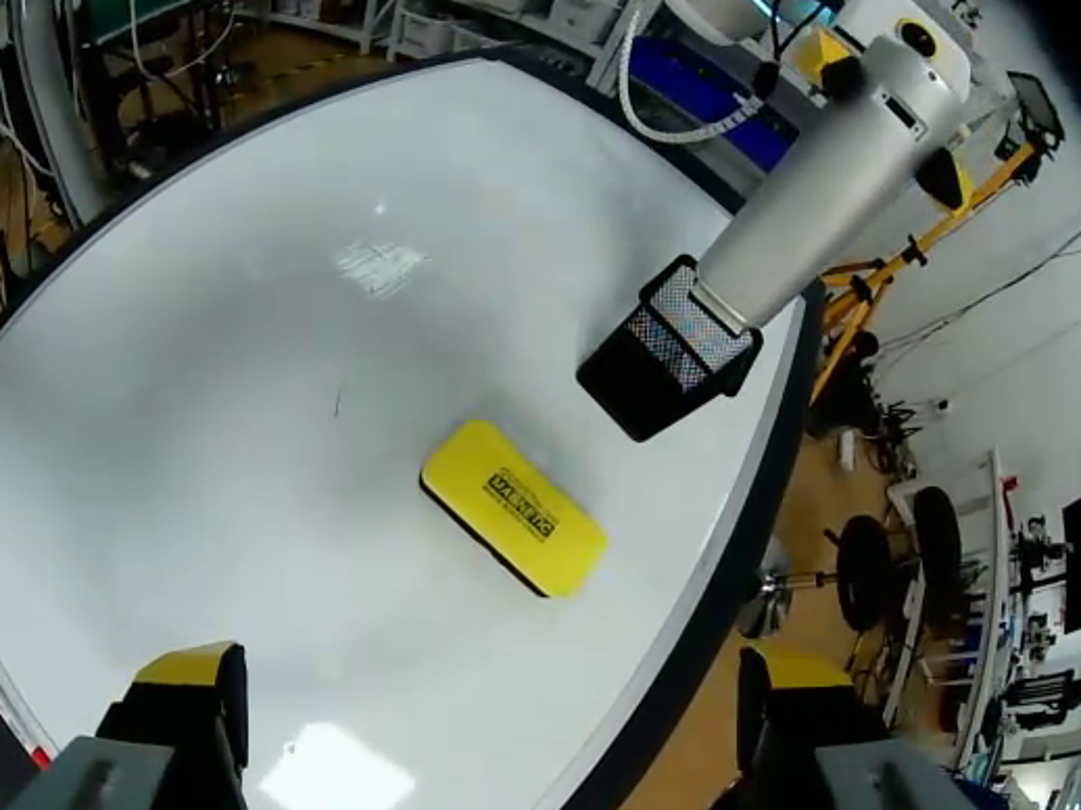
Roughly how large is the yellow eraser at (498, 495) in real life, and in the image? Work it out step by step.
Real size: about 10.9 cm
Edge pixels: (445, 444), (583, 577)
Size in pixels = sqrt((583 - 445)^2 + (577 - 444)^2) = 192 px
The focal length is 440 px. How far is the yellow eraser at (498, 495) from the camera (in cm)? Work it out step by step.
Depth = focal length * real size / size in pixels = 440 * 10.9 / 192 = 25.0 cm
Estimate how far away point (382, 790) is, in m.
0.198
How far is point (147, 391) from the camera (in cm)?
22.5
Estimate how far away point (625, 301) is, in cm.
35.0
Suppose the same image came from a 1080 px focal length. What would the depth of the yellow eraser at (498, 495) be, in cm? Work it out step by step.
Depth = focal length * real size / size in pixels = 1080 * 10.9 / 192 = 61.3 cm
